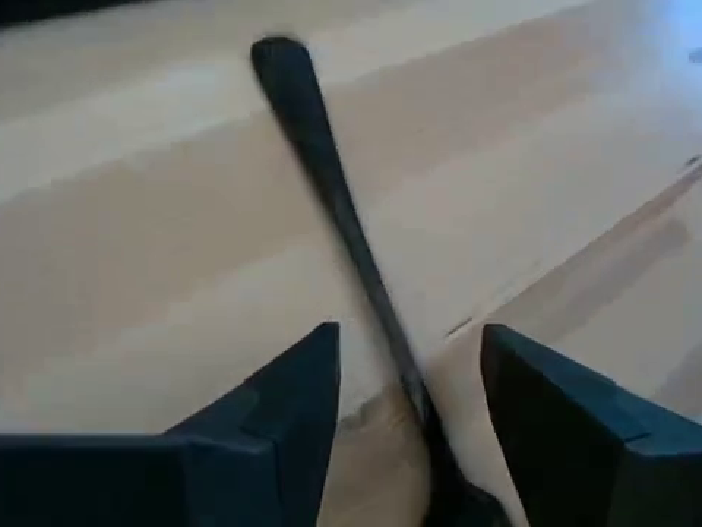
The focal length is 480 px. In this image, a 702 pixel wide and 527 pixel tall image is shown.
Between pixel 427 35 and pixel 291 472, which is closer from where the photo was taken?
pixel 291 472

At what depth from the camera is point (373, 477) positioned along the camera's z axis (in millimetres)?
107

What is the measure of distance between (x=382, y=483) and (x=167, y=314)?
6.3cm

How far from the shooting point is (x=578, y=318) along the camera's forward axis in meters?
0.14

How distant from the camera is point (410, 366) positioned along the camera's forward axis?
0.397 feet

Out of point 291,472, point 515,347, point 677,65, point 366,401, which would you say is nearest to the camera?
point 291,472

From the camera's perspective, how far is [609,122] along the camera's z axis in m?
0.18

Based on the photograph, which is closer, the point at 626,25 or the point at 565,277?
the point at 565,277

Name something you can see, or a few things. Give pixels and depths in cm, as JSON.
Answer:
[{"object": "black utensil", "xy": [325, 174], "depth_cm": 13.9}]

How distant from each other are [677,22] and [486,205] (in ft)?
0.55

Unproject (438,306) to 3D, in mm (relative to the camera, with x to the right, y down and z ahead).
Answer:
(24, 12, 130)

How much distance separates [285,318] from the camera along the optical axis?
11.8cm

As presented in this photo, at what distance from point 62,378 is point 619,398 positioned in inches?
4.17

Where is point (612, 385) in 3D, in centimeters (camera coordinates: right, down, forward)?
(4.1, 1.9, 7.3)

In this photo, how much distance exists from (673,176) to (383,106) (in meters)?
0.11

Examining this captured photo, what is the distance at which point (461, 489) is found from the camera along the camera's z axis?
0.364 ft

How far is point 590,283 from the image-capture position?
0.14 meters

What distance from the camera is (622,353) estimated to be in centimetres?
13.8
